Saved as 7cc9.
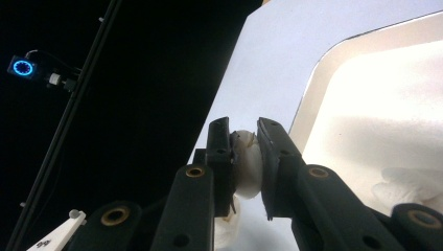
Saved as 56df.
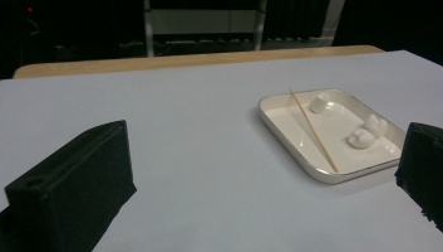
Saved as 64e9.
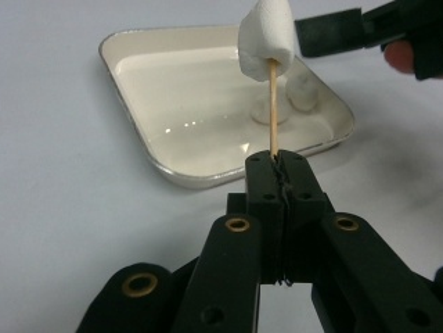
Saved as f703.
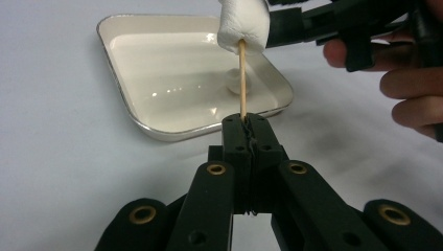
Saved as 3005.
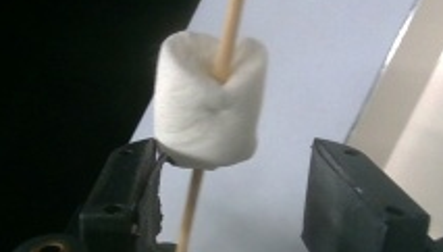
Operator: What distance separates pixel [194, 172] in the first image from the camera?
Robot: 7 centimetres.
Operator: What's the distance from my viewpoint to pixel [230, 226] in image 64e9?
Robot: 7 centimetres.
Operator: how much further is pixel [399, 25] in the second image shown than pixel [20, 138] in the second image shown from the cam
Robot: 79 centimetres.
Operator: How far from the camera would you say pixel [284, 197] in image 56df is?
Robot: 25 centimetres.
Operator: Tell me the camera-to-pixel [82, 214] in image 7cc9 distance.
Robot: 18 centimetres.
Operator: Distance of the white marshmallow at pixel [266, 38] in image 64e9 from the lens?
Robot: 13 centimetres.
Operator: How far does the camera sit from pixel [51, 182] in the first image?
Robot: 93 centimetres.
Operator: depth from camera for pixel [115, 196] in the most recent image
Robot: 7 centimetres.
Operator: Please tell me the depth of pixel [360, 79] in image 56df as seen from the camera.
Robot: 48 centimetres.
